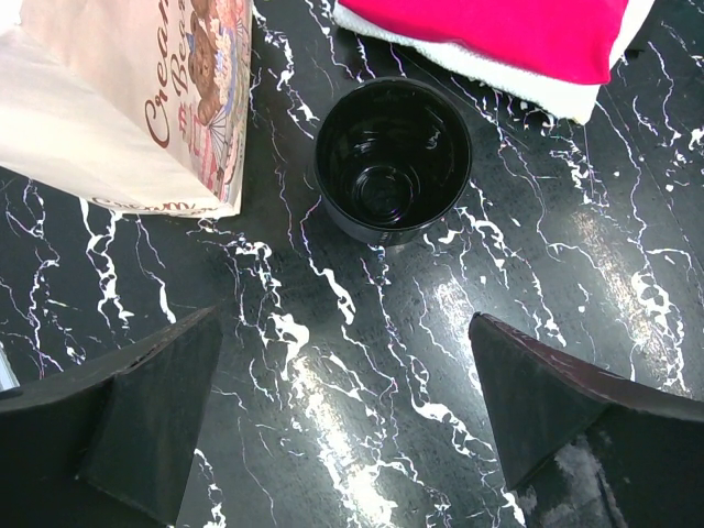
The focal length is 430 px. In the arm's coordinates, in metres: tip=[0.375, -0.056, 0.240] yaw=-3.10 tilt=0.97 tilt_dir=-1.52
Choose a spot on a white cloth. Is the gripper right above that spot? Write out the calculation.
White cloth: pixel (565, 99)
Where the gripper would land: (352, 318)
Error right in the image ≈ 0.178 m
Error up in the image ≈ 0.185 m
Image right, in the arm's axes = (cos(yaw), sin(yaw)) = (cos(-3.10), sin(-3.10)) = (-0.999, -0.042)
Image up, in the arm's axes = (-sin(yaw), cos(yaw)) = (0.042, -0.999)
Move = error right · image right + error up · image up = 0.178 · (-0.999, -0.042) + 0.185 · (0.042, -0.999) = (-0.170, -0.192) m
Target = tip + move = (0.375, -0.056) + (-0.170, -0.192) = (0.205, -0.248) m
Distance to move = √((-0.170)² + (-0.192)²) = 0.256 m
Lined up (within 0.02 m)? 0.256 ≥ 0.02, so no
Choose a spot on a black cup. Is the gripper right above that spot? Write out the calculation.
Black cup: pixel (392, 164)
Where the gripper would land: (352, 318)
Error right in the image ≈ 0.029 m
Error up in the image ≈ 0.118 m
Image right, in the arm's axes = (cos(yaw), sin(yaw)) = (cos(-3.10), sin(-3.10)) = (-0.999, -0.042)
Image up, in the arm's axes = (-sin(yaw), cos(yaw)) = (0.042, -0.999)
Move = error right · image right + error up · image up = 0.029 · (-0.999, -0.042) + 0.118 · (0.042, -0.999) = (-0.024, -0.119) m
Target = tip + move = (0.375, -0.056) + (-0.024, -0.119) = (0.351, -0.175) m
Distance to move = √((-0.024)² + (-0.119)²) = 0.121 m
Lined up (within 0.02 m)? 0.121 ≥ 0.02, so no
